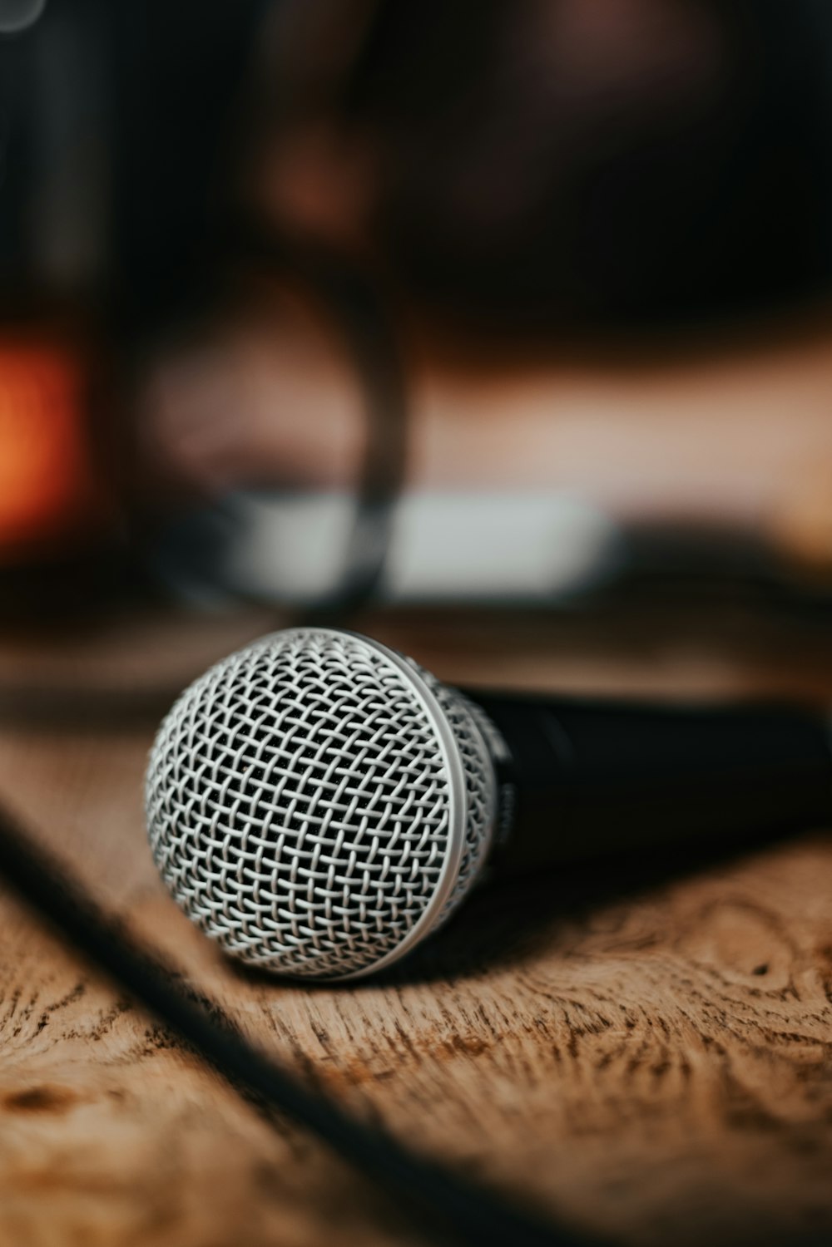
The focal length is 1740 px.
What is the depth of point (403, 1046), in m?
0.24
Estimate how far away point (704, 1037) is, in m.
0.25
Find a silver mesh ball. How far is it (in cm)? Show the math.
Pixel: (319, 803)
Opposite edges: (146, 800), (492, 805)
Span in the image = √((492 − 146)² + (805 − 800)²) = 346 px
True span ≈ 5.0 cm
Distance = focal length × true span / span in the image = 1740 × 5.0 / 346 = 25.1 cm
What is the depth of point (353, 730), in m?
0.25
